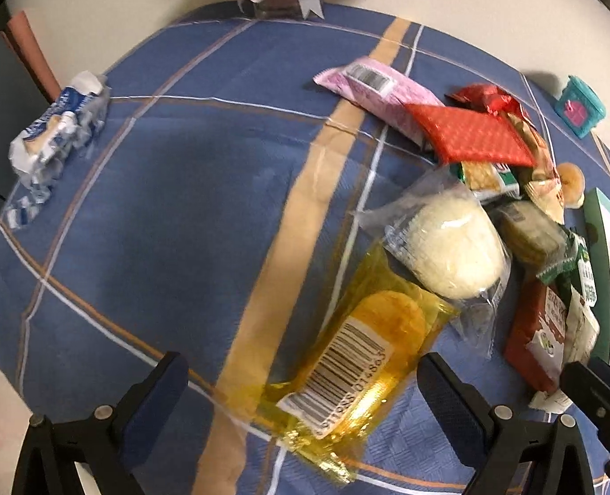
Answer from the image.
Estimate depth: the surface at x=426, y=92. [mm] 180
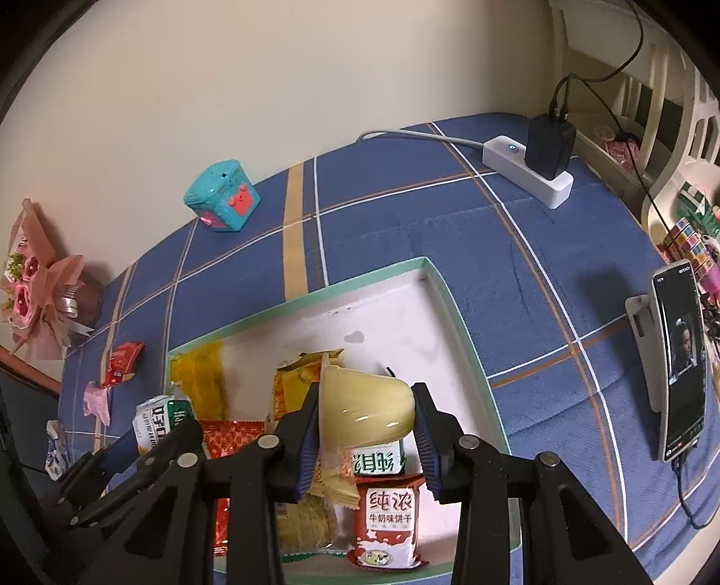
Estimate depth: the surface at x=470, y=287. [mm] 226
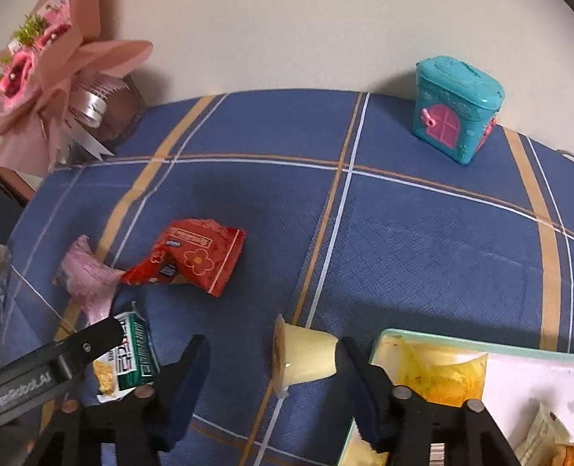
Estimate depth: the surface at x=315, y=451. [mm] 121
